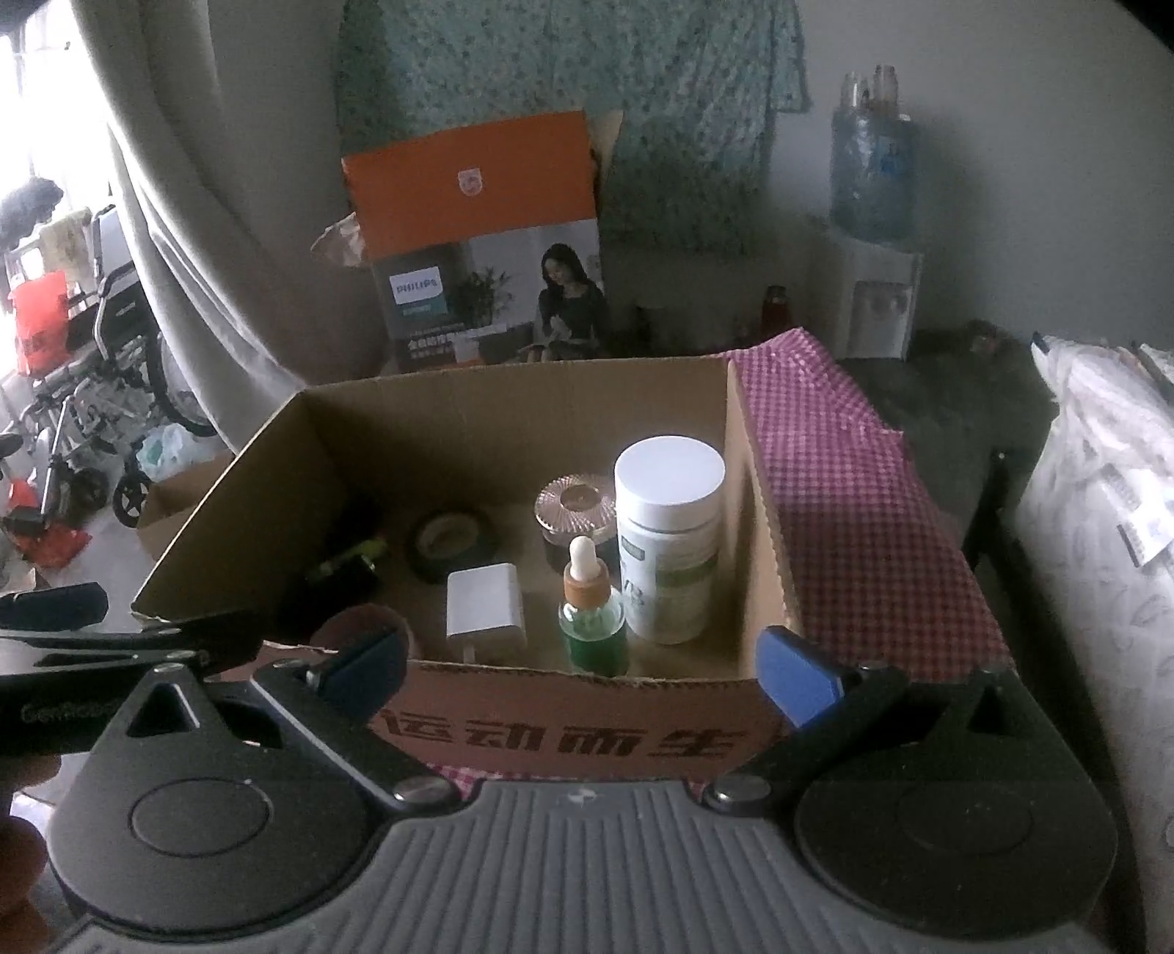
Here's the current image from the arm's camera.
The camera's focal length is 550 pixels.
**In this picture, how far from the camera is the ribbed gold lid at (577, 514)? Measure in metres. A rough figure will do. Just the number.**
0.32

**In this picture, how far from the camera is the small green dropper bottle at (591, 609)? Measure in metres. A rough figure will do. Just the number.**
0.24

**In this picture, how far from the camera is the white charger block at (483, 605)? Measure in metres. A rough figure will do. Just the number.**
0.30

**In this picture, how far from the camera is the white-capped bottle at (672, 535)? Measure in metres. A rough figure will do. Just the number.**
0.23

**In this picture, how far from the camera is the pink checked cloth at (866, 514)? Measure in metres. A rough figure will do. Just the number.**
0.35

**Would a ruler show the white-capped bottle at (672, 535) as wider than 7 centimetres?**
No

